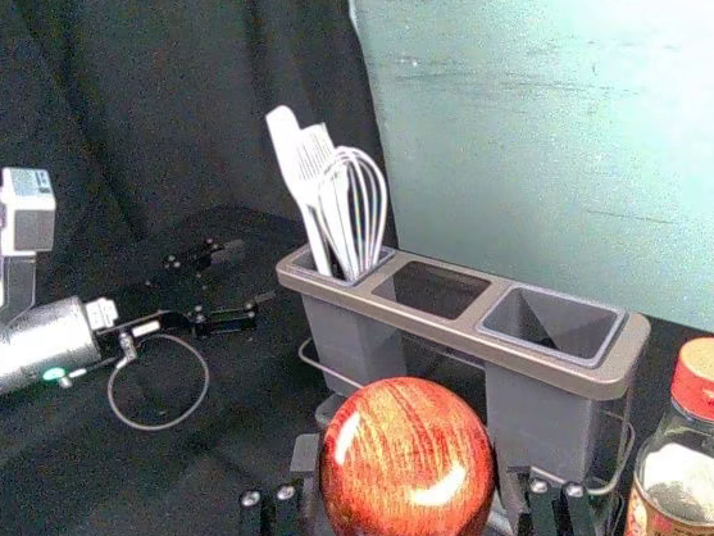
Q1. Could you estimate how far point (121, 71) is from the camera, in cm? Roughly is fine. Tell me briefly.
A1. About 76 cm.

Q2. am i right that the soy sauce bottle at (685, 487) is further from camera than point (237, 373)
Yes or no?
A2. no

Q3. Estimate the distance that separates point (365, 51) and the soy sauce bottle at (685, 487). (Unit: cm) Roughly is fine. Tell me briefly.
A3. The distance is about 87 cm.

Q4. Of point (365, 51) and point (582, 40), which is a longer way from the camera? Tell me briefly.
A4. That's point (365, 51).

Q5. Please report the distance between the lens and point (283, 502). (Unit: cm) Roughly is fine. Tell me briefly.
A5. That's 13 cm.

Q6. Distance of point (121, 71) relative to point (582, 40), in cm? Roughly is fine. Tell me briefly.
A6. The distance is about 67 cm.

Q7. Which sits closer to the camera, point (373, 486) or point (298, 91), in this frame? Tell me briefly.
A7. Point (373, 486), I think.

